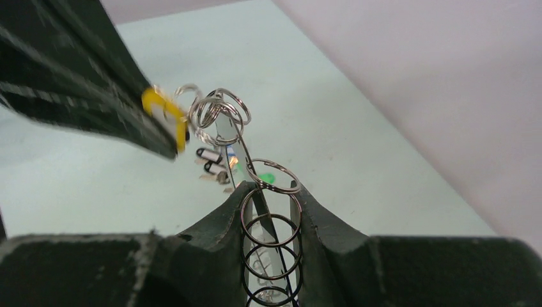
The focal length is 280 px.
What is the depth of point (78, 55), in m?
0.109
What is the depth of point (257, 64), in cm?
64.9
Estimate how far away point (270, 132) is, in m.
0.555
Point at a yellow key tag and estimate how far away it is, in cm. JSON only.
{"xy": [160, 108], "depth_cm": 12.6}
